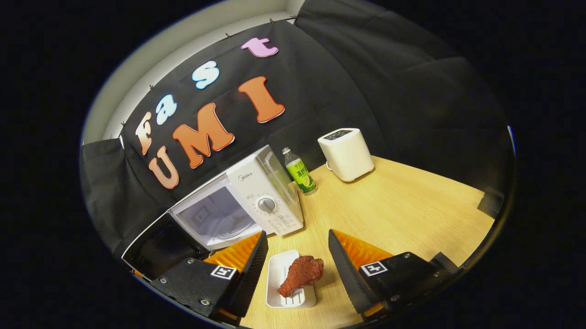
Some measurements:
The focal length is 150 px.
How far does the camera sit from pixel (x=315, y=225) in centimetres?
35.5 cm
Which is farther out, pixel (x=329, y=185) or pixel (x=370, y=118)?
pixel (x=370, y=118)
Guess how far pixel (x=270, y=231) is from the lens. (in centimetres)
38.4 cm
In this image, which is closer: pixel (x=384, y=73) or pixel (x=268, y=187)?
pixel (x=268, y=187)
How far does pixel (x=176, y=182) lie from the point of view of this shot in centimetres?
74.9 cm
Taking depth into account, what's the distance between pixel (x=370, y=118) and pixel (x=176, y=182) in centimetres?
133.6 cm
